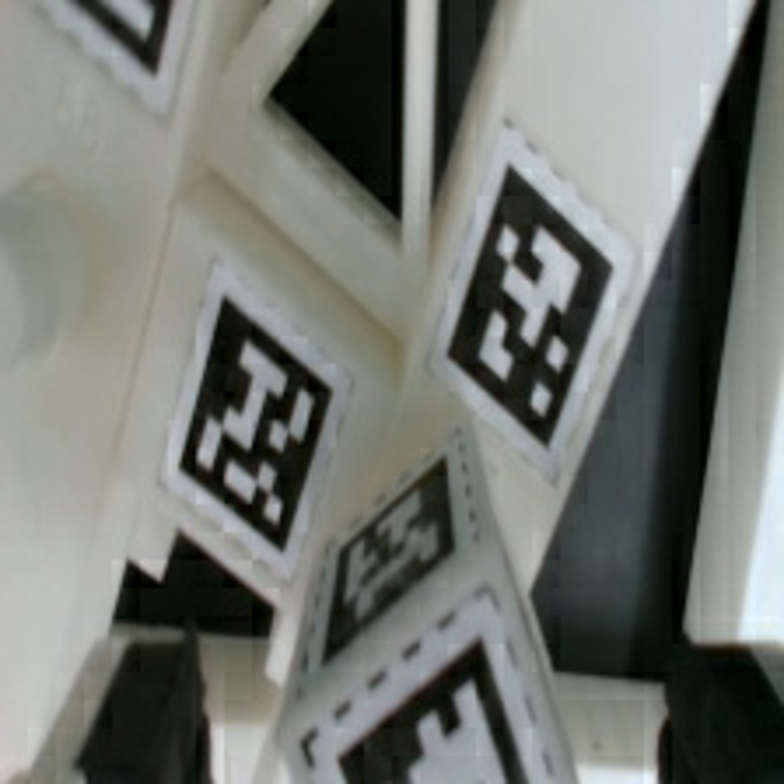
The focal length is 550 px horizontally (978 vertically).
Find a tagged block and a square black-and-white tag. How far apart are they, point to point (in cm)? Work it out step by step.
Tagged block: at (421, 659), depth ≈ 6.5 cm
Square black-and-white tag: at (260, 414), depth ≈ 9.2 cm
Offset in the image plane ≈ 3.0 cm
Depth offset = 9.2 − 6.5 = 2.7 cm
Distance = √(offset in the image plane² + depth offset²) = √(3.0² + 2.7²) = 4.0 cm
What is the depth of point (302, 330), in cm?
9.0
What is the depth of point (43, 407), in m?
0.091
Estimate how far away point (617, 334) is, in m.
0.090
